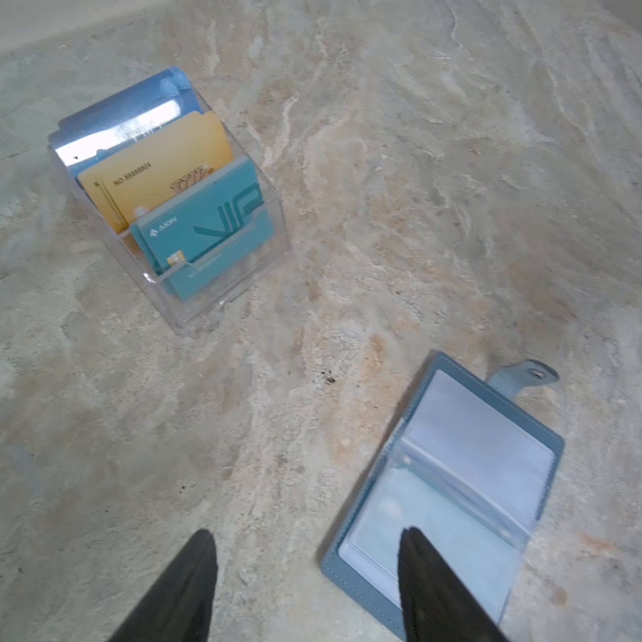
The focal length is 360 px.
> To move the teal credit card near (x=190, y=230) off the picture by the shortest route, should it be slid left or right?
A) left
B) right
A)
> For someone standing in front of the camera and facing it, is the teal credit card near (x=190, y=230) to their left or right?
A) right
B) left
A)
